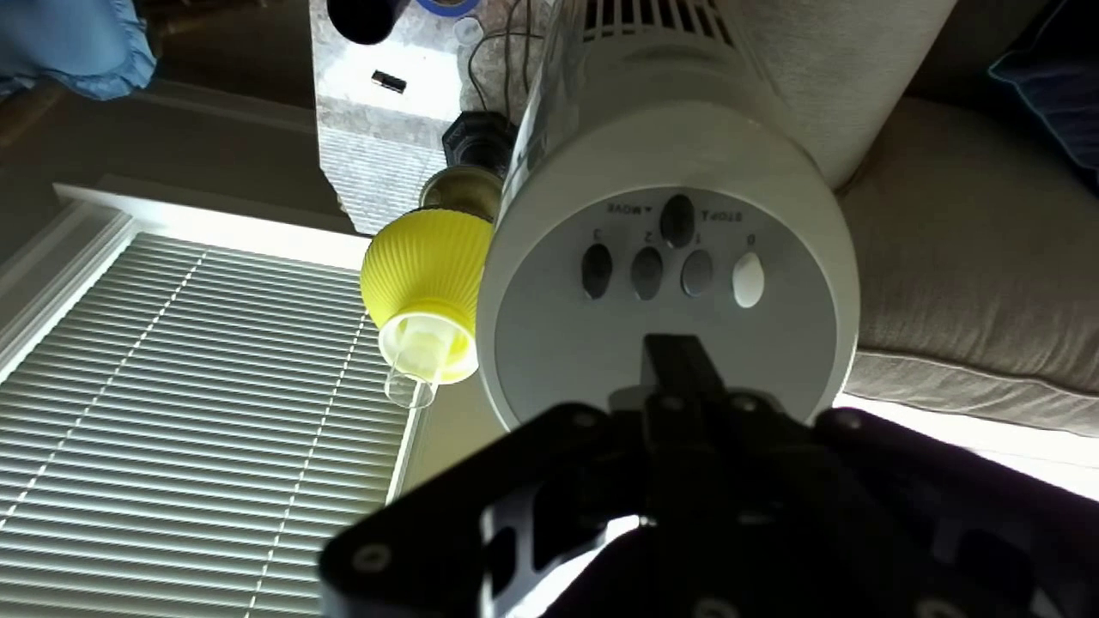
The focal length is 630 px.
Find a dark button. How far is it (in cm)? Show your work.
Location: (646, 271)
Edge pixels: (646, 247), (646, 299)
Apparent size = 299 - 247 = 52 px
True size ≈ 1.9 cm
Distance = focal length · true size / apparent size = 630 · 1.9 / 52 = 23.0 cm
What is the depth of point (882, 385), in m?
0.88
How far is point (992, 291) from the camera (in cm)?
83.9
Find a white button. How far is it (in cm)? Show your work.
Location: (749, 269)
Edge pixels: (748, 252), (748, 307)
Apparent size = 307 - 252 = 55 px
True size ≈ 1.9 cm
Distance = focal length · true size / apparent size = 630 · 1.9 / 55 = 21.8 cm
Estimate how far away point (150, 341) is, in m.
1.01
